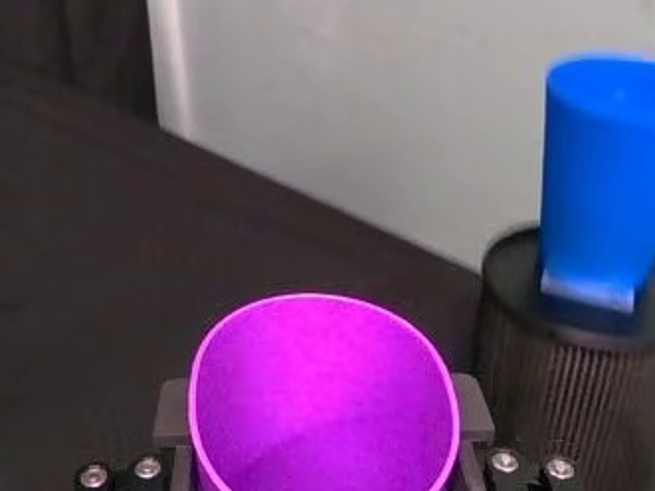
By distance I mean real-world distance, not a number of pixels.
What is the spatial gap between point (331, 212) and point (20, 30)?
0.506m

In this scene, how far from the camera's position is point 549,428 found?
32.3cm

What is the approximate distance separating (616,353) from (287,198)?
30.9cm

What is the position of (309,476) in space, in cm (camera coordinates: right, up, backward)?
(-0.5, -5.2, -18.4)

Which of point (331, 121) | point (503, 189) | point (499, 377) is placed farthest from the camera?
point (331, 121)

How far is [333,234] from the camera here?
1.732 ft

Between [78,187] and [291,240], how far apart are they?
17.7 cm

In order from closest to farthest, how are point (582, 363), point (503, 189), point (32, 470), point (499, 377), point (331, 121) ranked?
point (582, 363) < point (499, 377) < point (32, 470) < point (503, 189) < point (331, 121)

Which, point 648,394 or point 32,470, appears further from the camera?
point 32,470

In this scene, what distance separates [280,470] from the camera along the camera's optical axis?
0.183 meters

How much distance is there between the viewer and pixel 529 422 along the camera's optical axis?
0.328 meters

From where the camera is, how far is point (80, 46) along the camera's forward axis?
897mm

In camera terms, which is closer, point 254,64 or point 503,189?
point 503,189

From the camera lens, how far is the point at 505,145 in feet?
2.514

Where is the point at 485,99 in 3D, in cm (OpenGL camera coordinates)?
(15.2, 14.2, -75.9)

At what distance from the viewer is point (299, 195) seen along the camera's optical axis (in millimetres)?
571

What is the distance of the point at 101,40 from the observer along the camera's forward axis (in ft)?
3.012

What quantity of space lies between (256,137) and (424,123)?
0.283m

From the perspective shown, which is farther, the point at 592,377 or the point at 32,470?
the point at 32,470

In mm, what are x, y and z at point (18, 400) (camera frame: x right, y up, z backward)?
(-155, -78, -390)

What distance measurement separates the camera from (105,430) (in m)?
0.377

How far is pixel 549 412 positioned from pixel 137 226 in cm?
31.1

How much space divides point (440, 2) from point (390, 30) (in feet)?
0.234
